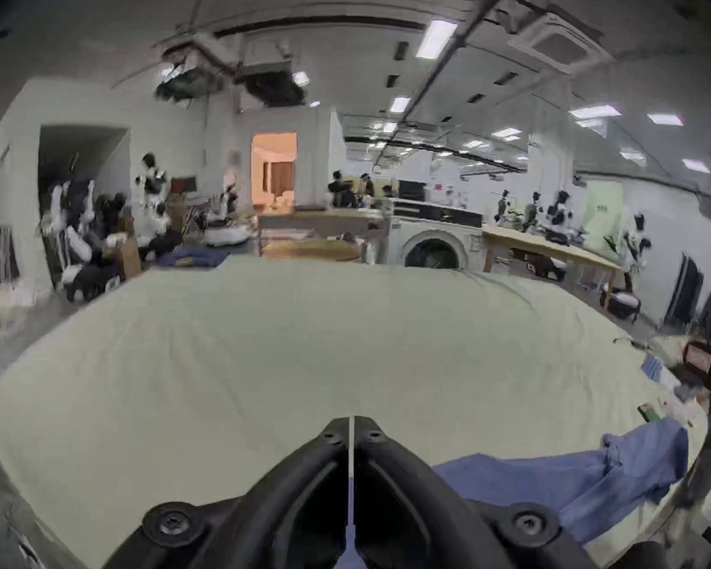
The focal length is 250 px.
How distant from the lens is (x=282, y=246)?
6.342ft

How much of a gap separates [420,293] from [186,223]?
4.352 meters

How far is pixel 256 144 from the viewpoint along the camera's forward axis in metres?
5.410

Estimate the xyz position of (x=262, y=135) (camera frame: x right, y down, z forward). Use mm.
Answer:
(-2242, -3749, 5334)

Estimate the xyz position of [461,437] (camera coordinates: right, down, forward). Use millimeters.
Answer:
(149, 207, 286)

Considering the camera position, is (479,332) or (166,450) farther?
(479,332)

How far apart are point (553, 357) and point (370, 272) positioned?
67.6 cm

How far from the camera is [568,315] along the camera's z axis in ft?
2.396

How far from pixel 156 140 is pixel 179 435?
18.658ft

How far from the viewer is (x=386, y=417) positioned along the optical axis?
31.9 cm

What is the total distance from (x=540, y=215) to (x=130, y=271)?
6.721 m

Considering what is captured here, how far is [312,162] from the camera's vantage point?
5.705m

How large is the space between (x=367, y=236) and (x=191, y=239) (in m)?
3.666

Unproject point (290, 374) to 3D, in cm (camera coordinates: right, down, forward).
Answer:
(-10.5, 14.5, 38.4)

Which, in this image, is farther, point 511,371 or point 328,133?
point 328,133

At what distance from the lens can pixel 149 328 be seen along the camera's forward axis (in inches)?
17.10

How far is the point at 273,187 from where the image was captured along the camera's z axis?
589.0 cm

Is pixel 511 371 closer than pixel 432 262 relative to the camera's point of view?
Yes

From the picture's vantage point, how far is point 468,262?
1.505 meters

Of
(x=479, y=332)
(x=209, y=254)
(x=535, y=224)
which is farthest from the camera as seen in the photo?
(x=535, y=224)

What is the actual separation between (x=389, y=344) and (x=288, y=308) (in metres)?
0.264

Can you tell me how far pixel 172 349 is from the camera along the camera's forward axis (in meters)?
0.388

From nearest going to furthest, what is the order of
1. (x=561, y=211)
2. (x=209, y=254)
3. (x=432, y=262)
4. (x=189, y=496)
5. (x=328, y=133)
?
(x=189, y=496), (x=209, y=254), (x=432, y=262), (x=561, y=211), (x=328, y=133)
